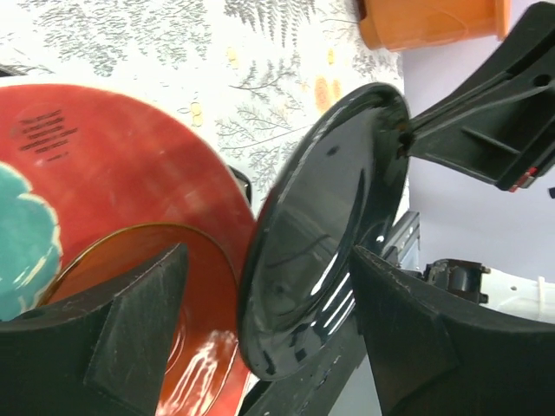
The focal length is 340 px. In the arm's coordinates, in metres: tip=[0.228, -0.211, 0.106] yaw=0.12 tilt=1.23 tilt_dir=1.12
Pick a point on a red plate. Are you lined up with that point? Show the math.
Red plate: at (107, 159)
Going straight down, the gripper lands at: (267, 252)
Gap right in the image ≈ -0.039 m
Gap up in the image ≈ 0.040 m
Image right, in the arm's axes = (cos(yaw), sin(yaw)) = (cos(0.12), sin(0.12)) = (0.993, 0.120)
Image up, in the arm's axes = (-sin(yaw), cos(yaw)) = (-0.120, 0.993)
Move = gap right * image right + gap up * image up = -0.039 * (0.993, 0.120) + 0.040 * (-0.120, 0.993) = (-0.044, 0.035) m
New position = tip + move = (0.228, -0.211) + (-0.044, 0.035) = (0.184, -0.176) m
Distance to move = sqrt((-0.044)^2 + 0.035^2) = 0.056 m
Lined up (within 0.02 m)? 0.056 >= 0.02, so no
